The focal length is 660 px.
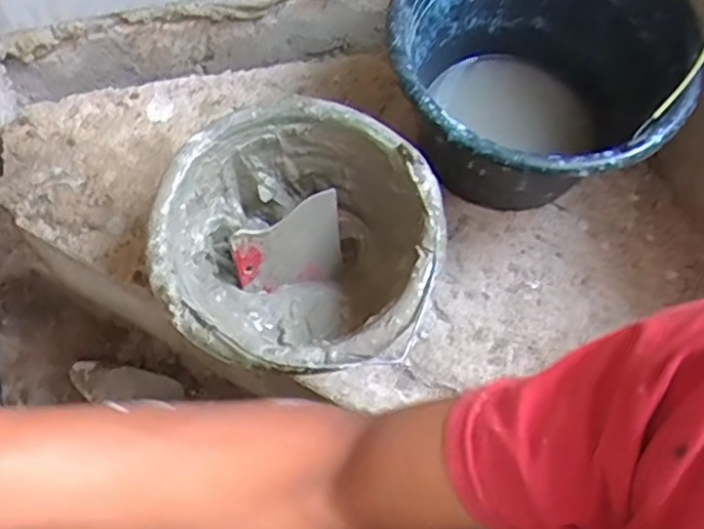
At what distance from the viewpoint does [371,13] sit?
1042 mm

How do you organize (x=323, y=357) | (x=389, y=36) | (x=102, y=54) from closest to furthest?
1. (x=323, y=357)
2. (x=389, y=36)
3. (x=102, y=54)

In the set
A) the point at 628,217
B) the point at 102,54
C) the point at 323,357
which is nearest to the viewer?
the point at 323,357

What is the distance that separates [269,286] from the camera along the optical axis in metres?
0.68

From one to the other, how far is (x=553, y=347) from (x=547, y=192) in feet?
0.55

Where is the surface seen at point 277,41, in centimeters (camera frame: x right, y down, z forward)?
(-11.4, -34.2, 101.9)

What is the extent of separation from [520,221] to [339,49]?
1.570 feet

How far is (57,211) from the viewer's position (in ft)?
2.46

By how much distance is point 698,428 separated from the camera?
0.823 feet

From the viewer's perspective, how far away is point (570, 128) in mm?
932

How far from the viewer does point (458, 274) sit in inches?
29.22

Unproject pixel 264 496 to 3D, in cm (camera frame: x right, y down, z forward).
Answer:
(-4.7, 12.5, 36.0)

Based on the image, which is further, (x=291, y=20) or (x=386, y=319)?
(x=291, y=20)

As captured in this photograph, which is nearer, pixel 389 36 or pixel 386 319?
pixel 386 319

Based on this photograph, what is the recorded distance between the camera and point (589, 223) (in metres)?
0.77

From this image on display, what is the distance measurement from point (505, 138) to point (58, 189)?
62.4 centimetres

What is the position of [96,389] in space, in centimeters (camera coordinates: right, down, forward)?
(-33.9, 16.6, 88.0)

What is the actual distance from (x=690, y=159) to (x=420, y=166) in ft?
1.04

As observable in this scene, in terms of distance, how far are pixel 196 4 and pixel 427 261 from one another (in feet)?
1.88

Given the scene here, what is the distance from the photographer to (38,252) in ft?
2.69

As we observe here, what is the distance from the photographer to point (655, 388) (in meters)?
0.27

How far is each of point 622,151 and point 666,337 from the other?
0.35m

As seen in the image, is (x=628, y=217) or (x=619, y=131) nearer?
(x=628, y=217)
